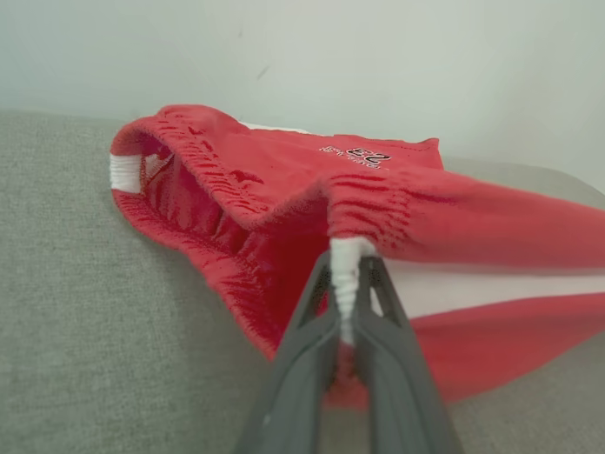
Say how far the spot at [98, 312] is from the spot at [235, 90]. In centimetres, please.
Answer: It comes to 35.8 cm.
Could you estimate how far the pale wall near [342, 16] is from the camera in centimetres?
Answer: Depth: 47.0 cm.
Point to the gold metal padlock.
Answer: I'd need a view that shows the gold metal padlock, and this one doesn't.
